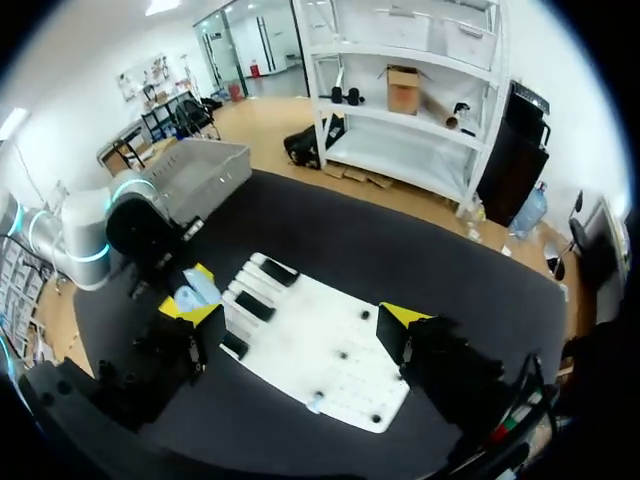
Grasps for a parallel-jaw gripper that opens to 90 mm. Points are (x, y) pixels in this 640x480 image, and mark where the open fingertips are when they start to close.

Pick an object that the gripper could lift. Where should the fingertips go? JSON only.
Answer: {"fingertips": [[308, 396], [326, 410]]}

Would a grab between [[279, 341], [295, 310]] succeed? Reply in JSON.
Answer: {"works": false, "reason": "slips"}

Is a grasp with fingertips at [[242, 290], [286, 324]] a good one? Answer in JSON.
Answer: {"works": true}

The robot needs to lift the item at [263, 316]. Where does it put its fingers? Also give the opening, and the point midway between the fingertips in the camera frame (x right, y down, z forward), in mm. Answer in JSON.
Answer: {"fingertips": [[251, 322], [268, 298]], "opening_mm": 43, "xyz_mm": [-66, 107, 275]}

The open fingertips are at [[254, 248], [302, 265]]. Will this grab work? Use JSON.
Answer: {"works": false, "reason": "misses"}

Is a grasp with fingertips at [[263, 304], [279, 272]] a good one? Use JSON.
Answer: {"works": false, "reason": "finger_hits_object"}

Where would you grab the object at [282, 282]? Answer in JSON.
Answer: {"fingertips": [[276, 292], [287, 264]]}

